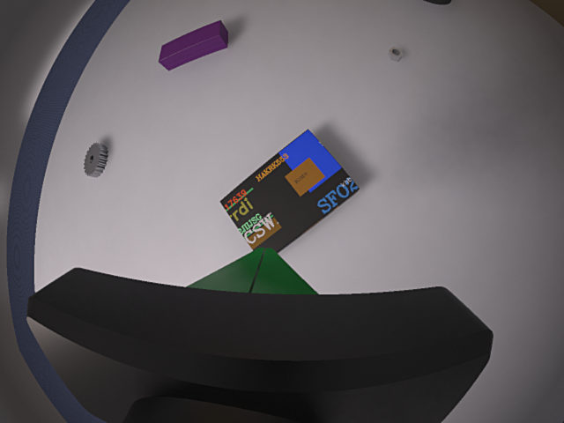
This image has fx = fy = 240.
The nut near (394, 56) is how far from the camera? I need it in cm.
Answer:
Around 21.4 cm.
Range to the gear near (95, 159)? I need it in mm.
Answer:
Around 296 mm.
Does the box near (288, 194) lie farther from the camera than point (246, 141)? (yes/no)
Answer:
No.
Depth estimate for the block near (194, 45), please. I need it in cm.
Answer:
Around 25.3 cm.
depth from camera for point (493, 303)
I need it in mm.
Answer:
Around 177 mm.
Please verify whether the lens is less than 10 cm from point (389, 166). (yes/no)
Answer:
No.
